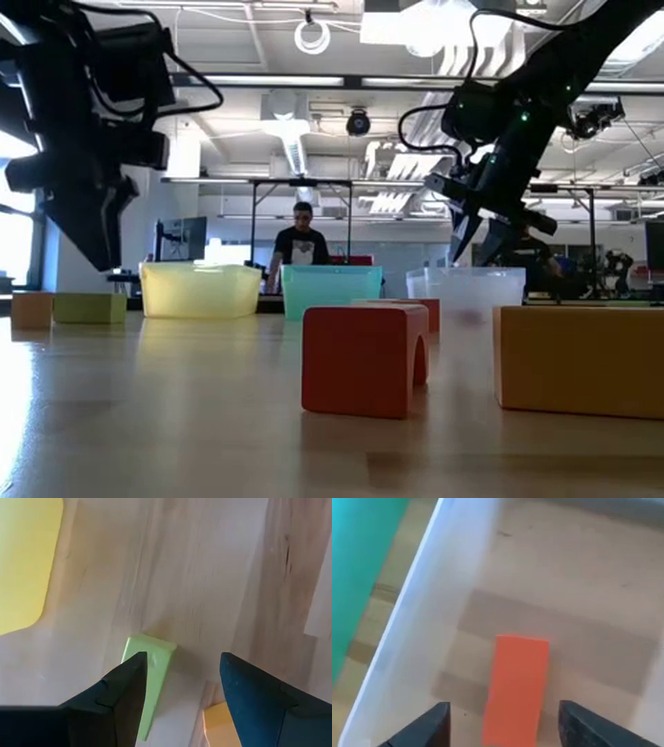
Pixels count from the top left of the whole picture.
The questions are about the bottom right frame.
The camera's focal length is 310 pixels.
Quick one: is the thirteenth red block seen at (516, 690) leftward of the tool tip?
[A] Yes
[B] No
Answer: B
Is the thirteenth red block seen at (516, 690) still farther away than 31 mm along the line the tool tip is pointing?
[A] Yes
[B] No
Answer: A
